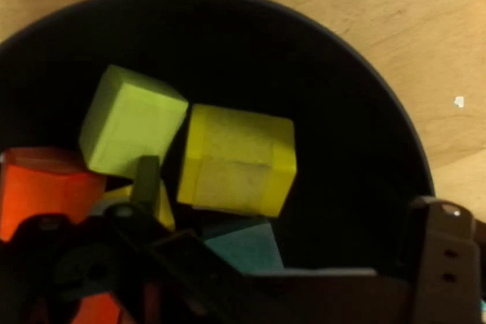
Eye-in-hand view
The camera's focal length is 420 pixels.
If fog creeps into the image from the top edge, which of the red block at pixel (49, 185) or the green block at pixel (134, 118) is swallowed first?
the green block
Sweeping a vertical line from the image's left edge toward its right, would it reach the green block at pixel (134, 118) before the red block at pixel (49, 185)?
no
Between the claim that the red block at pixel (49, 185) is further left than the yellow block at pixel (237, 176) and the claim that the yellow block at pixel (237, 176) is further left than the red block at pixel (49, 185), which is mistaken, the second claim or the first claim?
the second claim
